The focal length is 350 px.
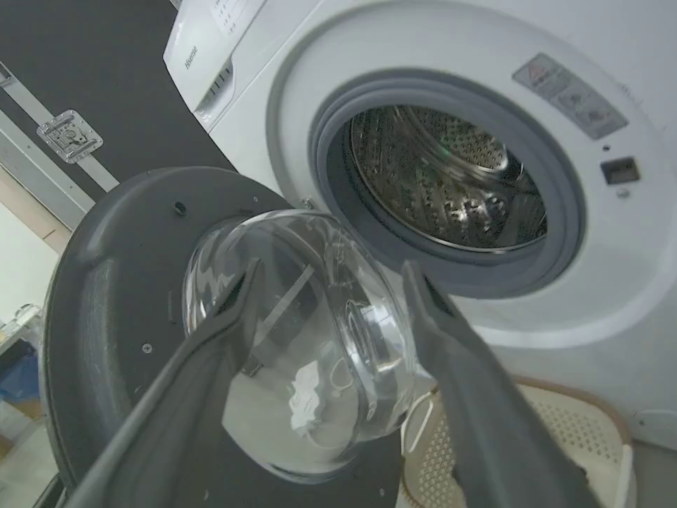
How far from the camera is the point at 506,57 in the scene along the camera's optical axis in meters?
0.265

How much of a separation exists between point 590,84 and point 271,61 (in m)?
0.310

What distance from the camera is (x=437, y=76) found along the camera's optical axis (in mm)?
309

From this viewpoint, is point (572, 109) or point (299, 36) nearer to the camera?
point (572, 109)

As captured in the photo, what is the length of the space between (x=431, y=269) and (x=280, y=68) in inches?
13.74

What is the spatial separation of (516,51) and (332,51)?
0.173 metres

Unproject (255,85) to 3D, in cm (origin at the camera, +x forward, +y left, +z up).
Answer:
(43.6, 10.6, 21.6)

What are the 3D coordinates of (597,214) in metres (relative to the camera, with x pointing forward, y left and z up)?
(0.319, -0.235, 0.036)

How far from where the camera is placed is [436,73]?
1.006 ft

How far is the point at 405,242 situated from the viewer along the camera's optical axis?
566 mm

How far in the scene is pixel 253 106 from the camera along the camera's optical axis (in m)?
0.471

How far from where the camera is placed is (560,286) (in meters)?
0.411

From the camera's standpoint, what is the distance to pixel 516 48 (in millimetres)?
255

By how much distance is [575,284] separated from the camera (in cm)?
39.4

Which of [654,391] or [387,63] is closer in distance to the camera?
[387,63]

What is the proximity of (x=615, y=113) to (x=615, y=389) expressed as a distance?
0.389 meters

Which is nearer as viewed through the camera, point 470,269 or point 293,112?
point 293,112

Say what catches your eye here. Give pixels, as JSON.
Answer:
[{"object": "washing machine door", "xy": [312, 339]}]
